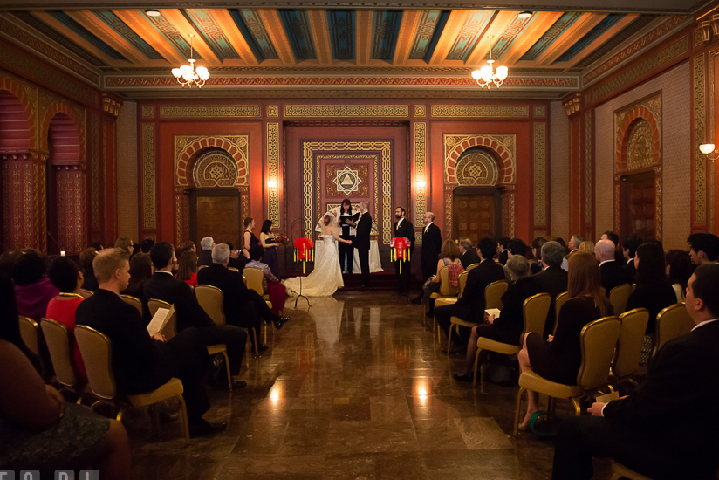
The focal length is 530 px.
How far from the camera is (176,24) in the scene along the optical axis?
8354mm

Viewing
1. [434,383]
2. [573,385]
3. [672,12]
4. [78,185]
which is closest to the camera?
[573,385]

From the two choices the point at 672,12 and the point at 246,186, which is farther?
the point at 246,186

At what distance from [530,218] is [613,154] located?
8.06ft

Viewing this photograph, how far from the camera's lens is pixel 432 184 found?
451 inches

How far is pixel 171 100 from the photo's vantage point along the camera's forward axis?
1143 cm

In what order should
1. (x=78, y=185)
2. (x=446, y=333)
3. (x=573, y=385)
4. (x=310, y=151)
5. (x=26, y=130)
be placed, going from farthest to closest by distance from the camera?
(x=310, y=151) > (x=78, y=185) > (x=26, y=130) > (x=446, y=333) > (x=573, y=385)

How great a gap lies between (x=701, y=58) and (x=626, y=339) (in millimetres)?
5989

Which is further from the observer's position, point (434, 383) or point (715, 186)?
point (715, 186)

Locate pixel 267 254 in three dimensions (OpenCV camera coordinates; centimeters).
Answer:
(-166, 26, 968)

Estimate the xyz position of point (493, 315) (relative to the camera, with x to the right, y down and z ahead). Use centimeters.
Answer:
(106, 60, 418)

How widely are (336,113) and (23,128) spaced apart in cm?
566

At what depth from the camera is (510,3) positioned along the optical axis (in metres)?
6.61

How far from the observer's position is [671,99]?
26.0 feet

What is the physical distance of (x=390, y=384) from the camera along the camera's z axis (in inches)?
169

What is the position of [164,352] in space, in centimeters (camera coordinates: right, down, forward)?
(-110, 64, 305)

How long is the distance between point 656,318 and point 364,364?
2587mm

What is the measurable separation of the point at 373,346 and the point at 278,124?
7101mm

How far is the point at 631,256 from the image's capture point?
481 centimetres

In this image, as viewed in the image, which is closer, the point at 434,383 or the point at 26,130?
the point at 434,383

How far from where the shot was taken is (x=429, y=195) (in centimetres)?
1146

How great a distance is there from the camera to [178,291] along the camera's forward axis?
12.1ft

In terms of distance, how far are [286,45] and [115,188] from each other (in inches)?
188
